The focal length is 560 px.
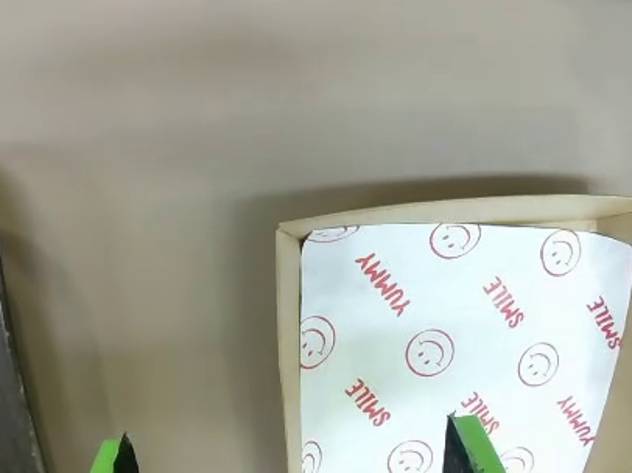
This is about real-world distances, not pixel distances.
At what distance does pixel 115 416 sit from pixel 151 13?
0.464 ft

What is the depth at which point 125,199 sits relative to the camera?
0.179m

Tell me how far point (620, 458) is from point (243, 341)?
0.154 m

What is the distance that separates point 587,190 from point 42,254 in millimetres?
197

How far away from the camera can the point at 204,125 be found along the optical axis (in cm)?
17.8

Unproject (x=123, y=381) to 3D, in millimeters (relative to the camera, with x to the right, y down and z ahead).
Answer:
(-68, 51, 187)

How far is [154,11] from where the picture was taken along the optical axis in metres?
0.171

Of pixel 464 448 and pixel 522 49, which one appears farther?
pixel 522 49

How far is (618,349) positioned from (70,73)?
8.73 inches

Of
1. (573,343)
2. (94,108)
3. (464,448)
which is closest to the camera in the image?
(464,448)

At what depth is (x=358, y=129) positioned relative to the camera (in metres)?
0.183

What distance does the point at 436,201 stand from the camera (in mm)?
189

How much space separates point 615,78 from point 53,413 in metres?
0.246

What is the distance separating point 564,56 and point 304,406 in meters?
0.158

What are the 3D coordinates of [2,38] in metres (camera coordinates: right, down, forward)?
(-0.108, -0.070, 0.167)

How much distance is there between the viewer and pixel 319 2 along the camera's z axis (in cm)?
17.6

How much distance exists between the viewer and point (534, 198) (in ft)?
0.568

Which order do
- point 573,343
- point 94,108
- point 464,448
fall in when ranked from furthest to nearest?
point 573,343
point 94,108
point 464,448

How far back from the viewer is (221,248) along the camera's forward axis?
0.184m

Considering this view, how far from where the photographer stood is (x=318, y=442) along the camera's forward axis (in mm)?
196

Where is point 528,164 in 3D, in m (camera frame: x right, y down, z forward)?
(0.075, -0.026, 0.190)

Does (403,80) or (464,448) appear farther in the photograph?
(403,80)
